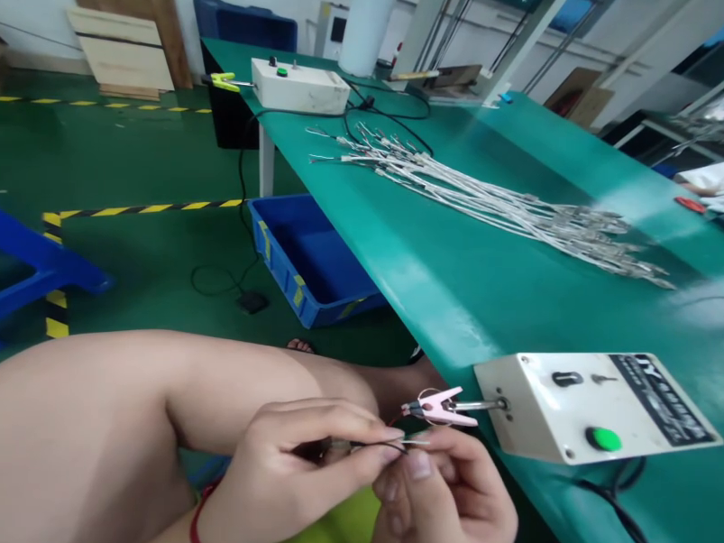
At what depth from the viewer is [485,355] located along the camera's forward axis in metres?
0.28

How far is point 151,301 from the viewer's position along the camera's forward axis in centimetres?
93.2

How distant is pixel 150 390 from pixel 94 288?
0.95 metres

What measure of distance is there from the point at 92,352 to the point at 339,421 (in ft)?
0.74

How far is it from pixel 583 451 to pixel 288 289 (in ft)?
2.97

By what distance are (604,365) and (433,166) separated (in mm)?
430

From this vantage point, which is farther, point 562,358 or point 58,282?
point 58,282

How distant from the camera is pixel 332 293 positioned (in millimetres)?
1069

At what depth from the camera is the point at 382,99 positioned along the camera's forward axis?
0.71 meters

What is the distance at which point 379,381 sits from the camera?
0.37 m

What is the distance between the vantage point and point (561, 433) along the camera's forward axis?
192 mm

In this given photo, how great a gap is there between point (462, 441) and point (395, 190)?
1.319 ft

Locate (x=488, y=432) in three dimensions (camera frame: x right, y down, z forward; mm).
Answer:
(106, 180, 238)

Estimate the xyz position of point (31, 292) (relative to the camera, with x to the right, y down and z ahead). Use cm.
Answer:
(-87.5, 7.3, 73.8)

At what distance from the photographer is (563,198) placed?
101.6cm

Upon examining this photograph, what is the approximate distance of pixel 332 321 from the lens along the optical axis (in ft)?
3.25

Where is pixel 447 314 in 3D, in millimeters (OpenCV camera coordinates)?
(93, 61, 309)

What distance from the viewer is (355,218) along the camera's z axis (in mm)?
375

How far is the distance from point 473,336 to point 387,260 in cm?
14.6
